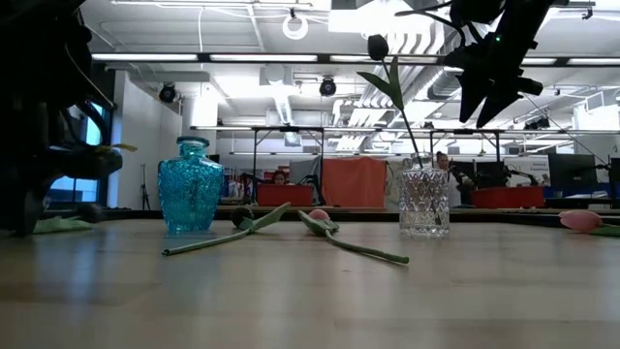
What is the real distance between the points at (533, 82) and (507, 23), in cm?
10.9
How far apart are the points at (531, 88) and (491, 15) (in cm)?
13.6
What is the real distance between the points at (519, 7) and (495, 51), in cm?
6.5
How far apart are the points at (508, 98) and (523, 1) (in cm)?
14.2
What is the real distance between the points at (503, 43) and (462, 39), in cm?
7.1
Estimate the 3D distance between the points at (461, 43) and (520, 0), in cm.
9.6
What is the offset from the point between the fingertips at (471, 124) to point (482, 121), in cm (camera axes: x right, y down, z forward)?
2.1, -0.5, 0.0
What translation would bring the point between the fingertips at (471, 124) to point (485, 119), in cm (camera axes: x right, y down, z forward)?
2.3, -0.8, -0.4
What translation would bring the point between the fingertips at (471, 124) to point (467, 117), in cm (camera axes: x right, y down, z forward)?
-1.8, -0.8, -2.2
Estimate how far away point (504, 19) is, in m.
0.488
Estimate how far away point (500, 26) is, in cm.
49.3
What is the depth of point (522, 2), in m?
0.467
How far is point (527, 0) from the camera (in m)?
0.463
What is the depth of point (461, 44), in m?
0.541
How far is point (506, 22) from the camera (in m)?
0.484
